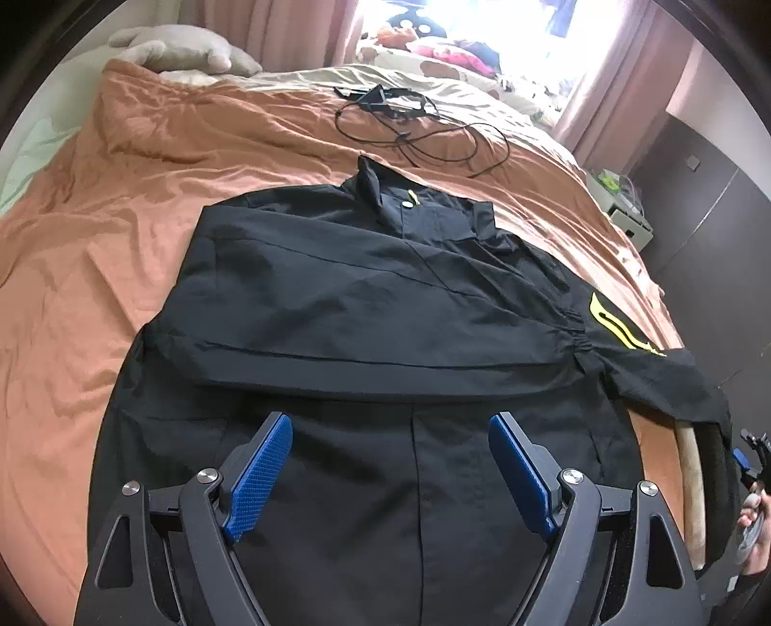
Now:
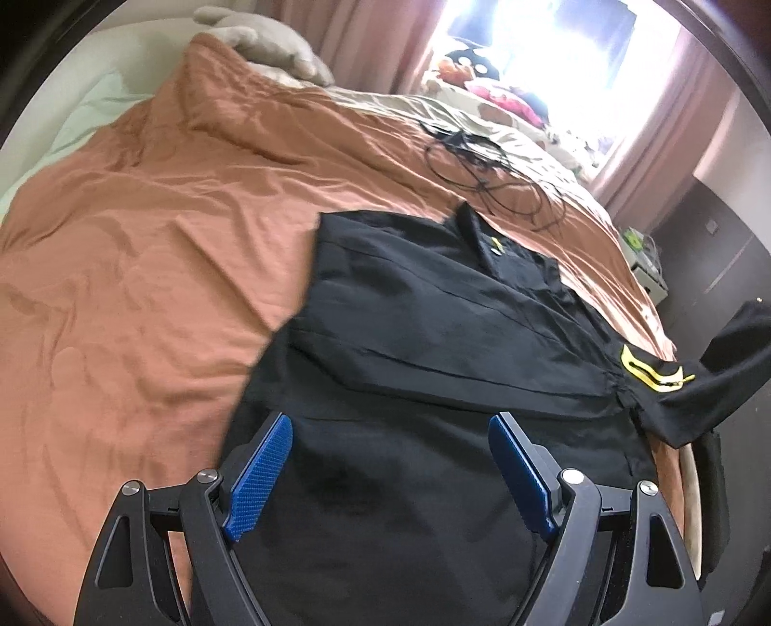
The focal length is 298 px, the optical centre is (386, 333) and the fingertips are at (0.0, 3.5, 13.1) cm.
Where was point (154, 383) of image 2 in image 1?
[61, 400]
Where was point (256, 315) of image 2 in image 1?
[130, 324]
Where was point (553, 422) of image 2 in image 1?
[471, 406]
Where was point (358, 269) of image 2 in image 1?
[222, 257]
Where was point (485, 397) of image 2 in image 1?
[359, 382]
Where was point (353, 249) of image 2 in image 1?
[221, 237]
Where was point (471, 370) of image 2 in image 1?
[339, 349]
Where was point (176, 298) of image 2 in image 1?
[80, 321]
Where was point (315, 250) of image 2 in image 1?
[188, 247]
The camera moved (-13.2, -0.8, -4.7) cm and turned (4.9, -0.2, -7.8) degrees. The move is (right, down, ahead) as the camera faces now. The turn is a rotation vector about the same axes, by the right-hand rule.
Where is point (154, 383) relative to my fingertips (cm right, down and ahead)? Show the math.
In image 1: (61, 400)
Lens distortion: too large to triangulate
Depth ≈ 19.1 cm
Right of the camera ≈ -19.5 cm
Down from the camera ≈ 4.1 cm
From the fingertips = (right, down, depth) - fingertips = (-19.5, 4.1, 19.1) - (0.0, 3.5, 13.1) = (-19.5, 0.6, 6.0) cm
Between the fingers? no
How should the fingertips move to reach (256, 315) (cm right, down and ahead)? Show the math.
In image 1: (130, 324)
Lens distortion: too large to triangulate
Depth ≈ 27.6 cm
Right of the camera ≈ -13.0 cm
Down from the camera ≈ -1.9 cm
From the fingertips = (right, down, depth) - fingertips = (-13.0, -1.9, 27.6) - (0.0, 3.5, 13.1) = (-13.0, -5.4, 14.5) cm
Between the fingers? no
